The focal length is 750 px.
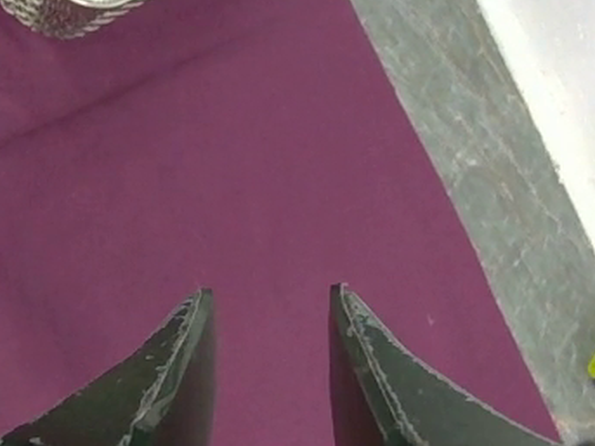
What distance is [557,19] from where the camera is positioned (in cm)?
55.4

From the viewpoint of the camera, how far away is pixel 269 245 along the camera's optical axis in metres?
0.406

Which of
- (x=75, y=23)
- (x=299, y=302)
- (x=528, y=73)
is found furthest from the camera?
(x=528, y=73)

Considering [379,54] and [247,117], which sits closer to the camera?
[247,117]

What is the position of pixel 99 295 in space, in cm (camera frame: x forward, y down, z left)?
(34.5, 3.4, 9.2)

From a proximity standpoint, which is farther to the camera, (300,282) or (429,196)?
(429,196)

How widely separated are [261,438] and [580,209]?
0.335m

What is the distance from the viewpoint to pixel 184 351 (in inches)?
4.23

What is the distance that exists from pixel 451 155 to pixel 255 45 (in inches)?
6.40

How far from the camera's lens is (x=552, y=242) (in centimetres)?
55.8

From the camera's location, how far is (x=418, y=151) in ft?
1.597

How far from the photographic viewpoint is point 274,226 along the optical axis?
410 mm

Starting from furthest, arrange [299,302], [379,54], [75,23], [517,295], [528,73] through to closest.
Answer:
1. [528,73]
2. [517,295]
3. [379,54]
4. [299,302]
5. [75,23]

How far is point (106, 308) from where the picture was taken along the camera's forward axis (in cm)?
34.7

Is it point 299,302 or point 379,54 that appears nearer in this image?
point 299,302

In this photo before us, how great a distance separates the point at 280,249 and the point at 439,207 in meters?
0.131

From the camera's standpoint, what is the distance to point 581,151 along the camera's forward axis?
586 millimetres

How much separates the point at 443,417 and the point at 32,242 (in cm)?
28.0

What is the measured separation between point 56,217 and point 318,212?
0.151 meters

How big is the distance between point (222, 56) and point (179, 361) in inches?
12.83

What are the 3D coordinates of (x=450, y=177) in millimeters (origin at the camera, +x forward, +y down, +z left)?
(503, -30, -101)

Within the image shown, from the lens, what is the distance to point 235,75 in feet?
1.352

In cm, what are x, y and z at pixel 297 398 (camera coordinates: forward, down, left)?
(40.0, 9.3, 0.0)
